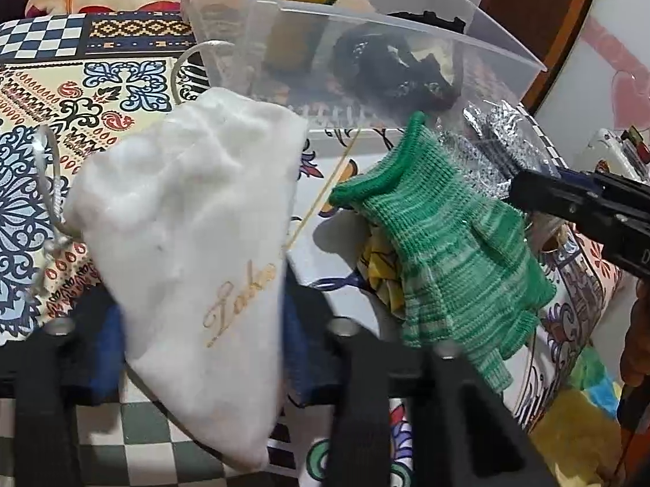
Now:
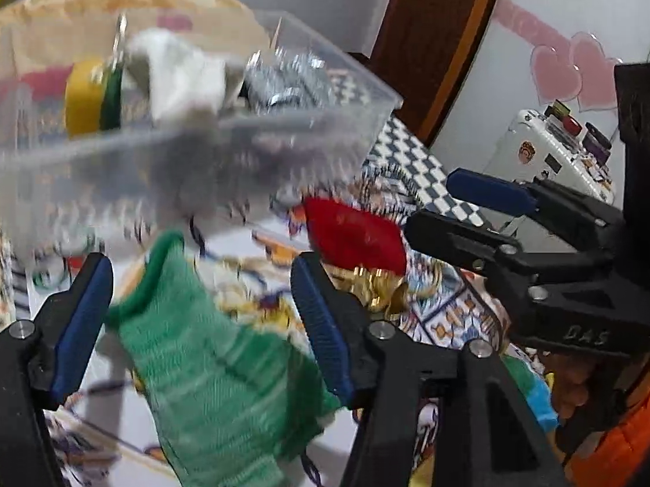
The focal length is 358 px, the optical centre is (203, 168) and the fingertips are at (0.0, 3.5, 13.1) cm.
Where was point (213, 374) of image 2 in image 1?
[474, 249]
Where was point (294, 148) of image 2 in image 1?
[471, 87]
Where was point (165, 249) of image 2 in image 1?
[417, 126]
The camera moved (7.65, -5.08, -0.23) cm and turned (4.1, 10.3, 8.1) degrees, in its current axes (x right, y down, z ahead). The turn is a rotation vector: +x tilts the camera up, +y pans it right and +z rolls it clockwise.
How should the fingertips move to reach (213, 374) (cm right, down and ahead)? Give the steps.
Match in image 1: (474, 249)
Lens distortion: too large to triangulate
Estimated depth ≈ 11.4 cm
Right of the camera ≈ 0.4 cm
Down from the camera ≈ 7.4 cm
From the fingertips = (right, down, depth) - fingertips = (0.4, 7.4, 11.4) - (0.0, 3.5, 13.1) = (0.4, 3.9, -1.7) cm
If I closed now, would that point be between the fingertips? no
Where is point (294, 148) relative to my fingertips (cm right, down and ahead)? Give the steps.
Match in image 1: (471, 87)
Lens distortion: too large to triangulate
Estimated depth ≈ 20.8 cm
Right of the camera = (x - centre x) * depth / focal length = (294 - 203) * 20.8 / 358 = 5.3 cm
Down from the camera = (y - centre y) * depth / focal length = (148 - 168) * 20.8 / 358 = -1.2 cm
From the fingertips = (right, down, depth) - fingertips = (5.3, -1.2, 20.8) - (0.0, 3.5, 13.1) = (5.3, -4.7, 7.7) cm
If I closed now, would that point be between the fingertips? no
